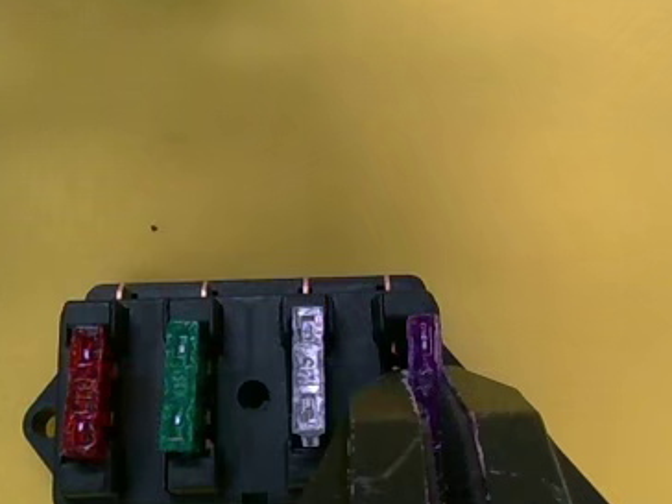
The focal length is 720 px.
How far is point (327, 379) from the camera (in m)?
0.123
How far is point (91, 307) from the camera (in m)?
0.123
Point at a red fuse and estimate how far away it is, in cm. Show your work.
Position in the image: (89, 379)
Edge pixels: (82, 460), (95, 328)
Size in the image = √((95 − 82)² + (460 − 328)²) = 133 px
Actual size ≈ 2.2 cm
Distance = focal length × actual size / size in the image = 720 × 2.2 / 133 = 11.9 cm
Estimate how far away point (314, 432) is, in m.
0.118
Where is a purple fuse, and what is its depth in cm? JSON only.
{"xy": [425, 346], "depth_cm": 10.7}
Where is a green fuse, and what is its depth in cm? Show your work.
Position in the image: (183, 416)
Edge pixels: (181, 320), (181, 453)
Size in the image = 453 − 320 = 133 px
Actual size ≈ 2.2 cm
Distance = focal length × actual size / size in the image = 720 × 2.2 / 133 = 11.9 cm
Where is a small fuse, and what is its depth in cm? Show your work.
Position in the image: (307, 318)
Edge pixels: (309, 307), (309, 445)
Size in the image = 445 − 307 = 138 px
Actual size ≈ 2.3 cm
Distance = focal length × actual size / size in the image = 720 × 2.3 / 138 = 12.0 cm
